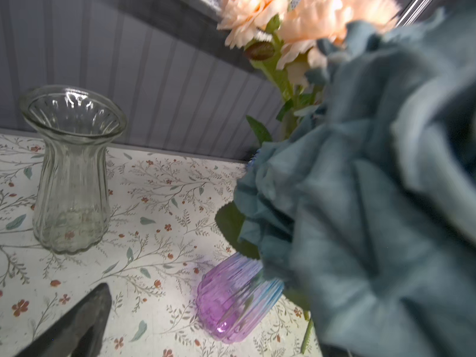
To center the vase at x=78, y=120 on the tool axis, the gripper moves 6.4in left and 1.4in up.
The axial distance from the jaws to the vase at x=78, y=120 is 7.8in.
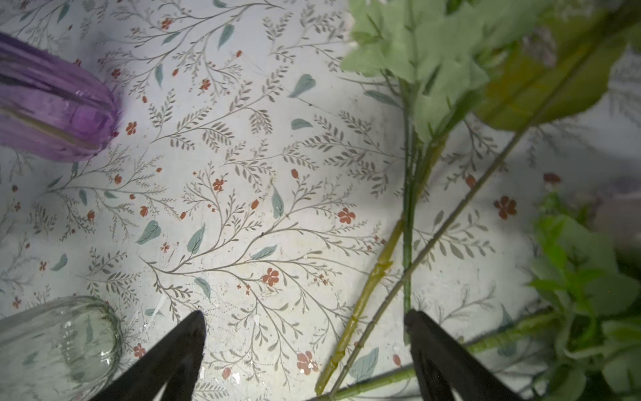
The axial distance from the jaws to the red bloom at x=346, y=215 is 4.6in.
